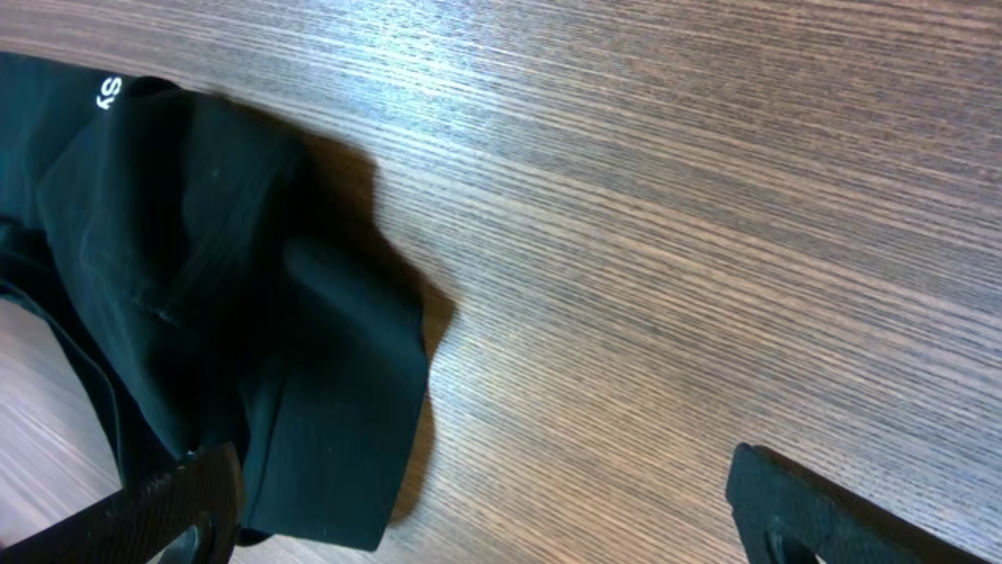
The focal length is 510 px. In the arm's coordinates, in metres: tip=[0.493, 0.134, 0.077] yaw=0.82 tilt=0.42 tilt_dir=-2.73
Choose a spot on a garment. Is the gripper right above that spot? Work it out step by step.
Garment: pixel (238, 334)
Where the gripper would land: (594, 324)
Offset right in the picture ≈ -0.140 m
Offset up in the picture ≈ -0.017 m
Picture right, in the arm's axes = (cos(yaw), sin(yaw)) = (cos(0.82), sin(0.82)) = (0.682, 0.731)
Picture up, in the arm's axes = (-sin(yaw), cos(yaw)) = (-0.731, 0.682)
Move = offset right × picture right + offset up × picture up = -0.140 × (0.682, 0.731) + (-0.017) × (-0.731, 0.682) = (-0.083, -0.114) m
Goal = tip + move = (0.493, 0.134) + (-0.083, -0.114) = (0.410, 0.020) m
Distance to move = √((-0.083)² + (-0.114)²) = 0.141 m
Lined up (within 0.02 m)? 0.141 ≥ 0.02, so no
